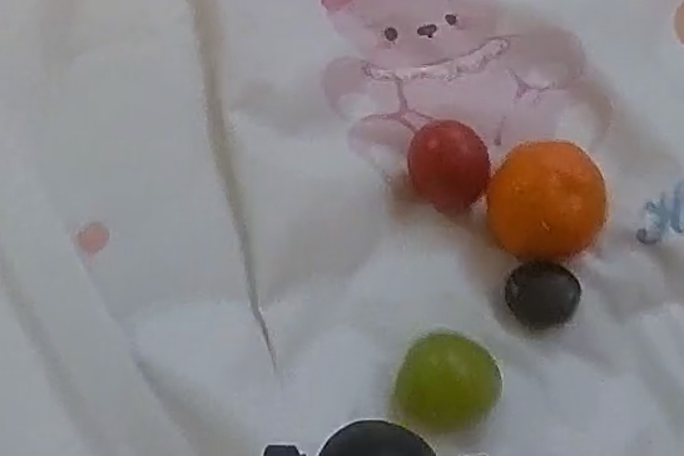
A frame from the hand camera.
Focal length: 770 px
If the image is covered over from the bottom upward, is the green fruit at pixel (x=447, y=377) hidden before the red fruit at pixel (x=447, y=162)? yes
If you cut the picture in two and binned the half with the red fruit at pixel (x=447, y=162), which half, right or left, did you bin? right
